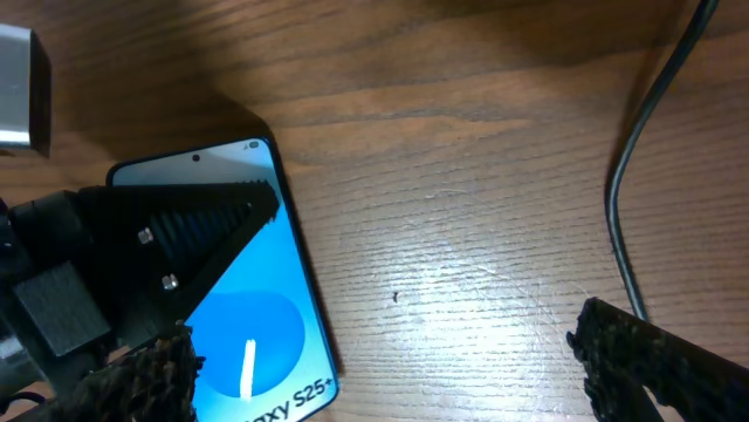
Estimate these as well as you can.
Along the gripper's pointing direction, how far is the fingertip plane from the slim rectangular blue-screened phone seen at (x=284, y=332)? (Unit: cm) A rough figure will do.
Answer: 7
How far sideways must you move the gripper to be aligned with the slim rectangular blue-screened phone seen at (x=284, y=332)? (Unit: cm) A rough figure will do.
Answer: left: 4
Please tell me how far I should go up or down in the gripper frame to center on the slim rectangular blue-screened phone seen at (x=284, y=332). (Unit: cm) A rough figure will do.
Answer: down: 6
